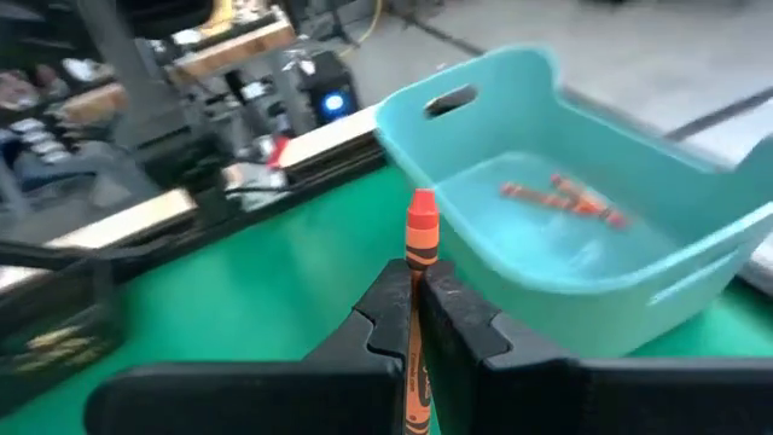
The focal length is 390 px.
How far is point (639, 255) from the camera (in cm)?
30.7
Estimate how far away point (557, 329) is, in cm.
21.1
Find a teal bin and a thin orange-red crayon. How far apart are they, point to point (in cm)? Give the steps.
Teal bin: at (608, 307), depth ≈ 18.9 cm
Thin orange-red crayon: at (423, 222), depth ≈ 9.7 cm
Difference across the image ≈ 10.8 cm
Depth difference = 18.9 − 9.7 = 9.2 cm
Distance = √(difference across the image² + depth difference²) = √(10.8² + 9.2²) = 14.2 cm
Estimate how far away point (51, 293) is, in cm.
42.0
